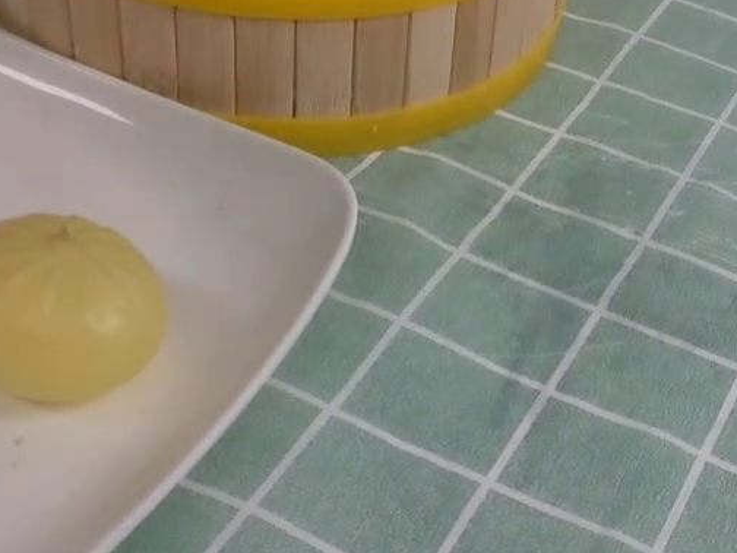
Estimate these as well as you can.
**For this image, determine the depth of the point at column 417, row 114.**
around 45.6 cm

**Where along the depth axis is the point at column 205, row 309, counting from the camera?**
around 38.5 cm

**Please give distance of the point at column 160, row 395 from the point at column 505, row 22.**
around 18.4 cm

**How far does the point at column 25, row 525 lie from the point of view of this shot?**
around 32.9 cm

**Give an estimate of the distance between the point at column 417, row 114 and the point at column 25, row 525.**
around 19.7 cm

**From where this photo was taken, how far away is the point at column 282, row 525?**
around 33.7 cm

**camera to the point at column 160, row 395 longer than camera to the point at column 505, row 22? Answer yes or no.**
no

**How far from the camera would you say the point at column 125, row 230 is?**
around 40.9 cm

